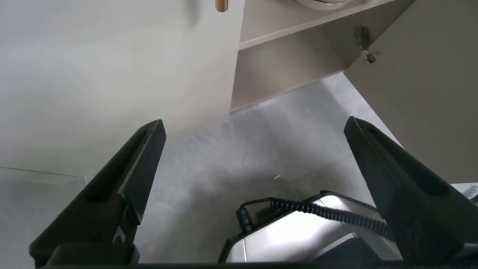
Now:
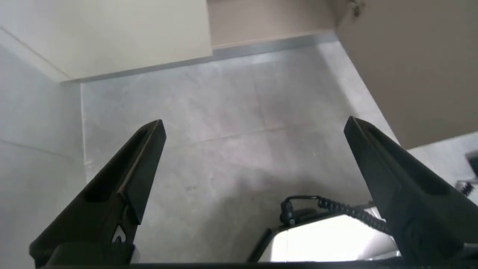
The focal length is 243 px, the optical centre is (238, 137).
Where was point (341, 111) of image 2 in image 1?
hidden
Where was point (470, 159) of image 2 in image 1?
out of view
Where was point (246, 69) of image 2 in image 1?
[257, 119]
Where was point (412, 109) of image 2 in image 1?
[443, 152]
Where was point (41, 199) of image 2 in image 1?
out of view
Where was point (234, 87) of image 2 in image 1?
[249, 141]
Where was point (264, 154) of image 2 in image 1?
hidden
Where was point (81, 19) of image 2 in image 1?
[94, 137]
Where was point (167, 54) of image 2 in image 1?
[182, 132]
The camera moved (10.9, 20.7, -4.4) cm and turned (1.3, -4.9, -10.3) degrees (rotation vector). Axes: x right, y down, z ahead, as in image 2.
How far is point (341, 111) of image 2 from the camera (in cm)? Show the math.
Match in image 1: hidden, so can't triangulate
Depth by eye ≈ 79.9 cm
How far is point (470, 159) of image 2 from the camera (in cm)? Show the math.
Match in image 1: out of view, so can't triangulate
Depth by eye ≈ 76.0 cm
